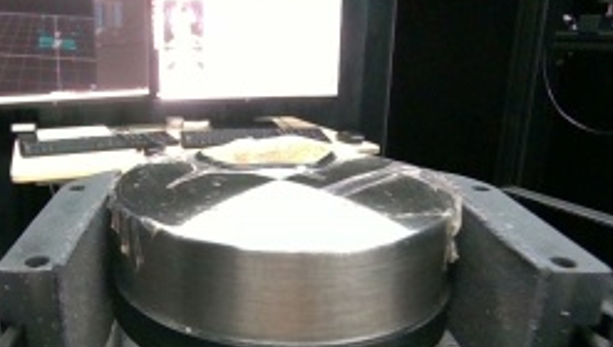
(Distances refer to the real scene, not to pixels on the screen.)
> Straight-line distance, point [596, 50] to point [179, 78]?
1.07 metres
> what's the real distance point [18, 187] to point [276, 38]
0.97 metres
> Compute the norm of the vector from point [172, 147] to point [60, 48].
0.45 metres
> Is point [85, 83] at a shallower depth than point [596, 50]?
No
